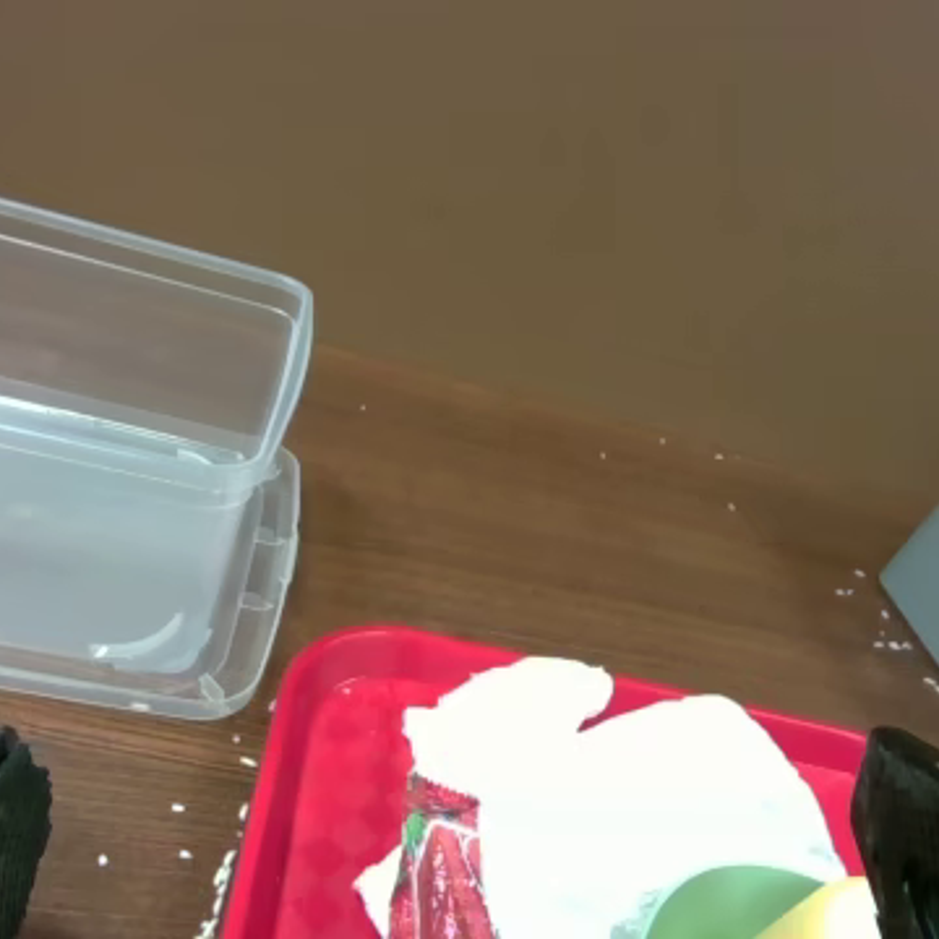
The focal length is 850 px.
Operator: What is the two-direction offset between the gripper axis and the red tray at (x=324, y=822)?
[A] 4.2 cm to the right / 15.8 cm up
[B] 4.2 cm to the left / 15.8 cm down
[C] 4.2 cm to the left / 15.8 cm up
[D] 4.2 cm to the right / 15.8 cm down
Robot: [B]
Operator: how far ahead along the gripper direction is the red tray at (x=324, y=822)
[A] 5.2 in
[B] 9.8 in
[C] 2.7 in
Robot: [A]
